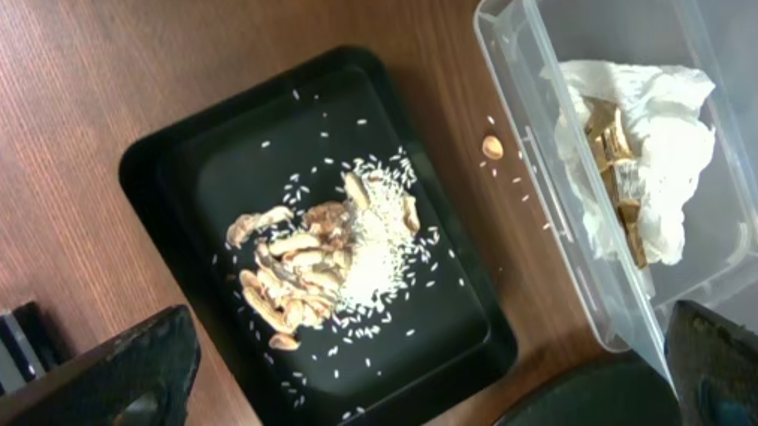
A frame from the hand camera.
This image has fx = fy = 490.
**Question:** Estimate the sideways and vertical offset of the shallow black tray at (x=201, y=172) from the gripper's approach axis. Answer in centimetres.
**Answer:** left: 17.2 and down: 9.2

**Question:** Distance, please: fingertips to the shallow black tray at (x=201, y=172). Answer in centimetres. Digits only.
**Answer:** 31.0

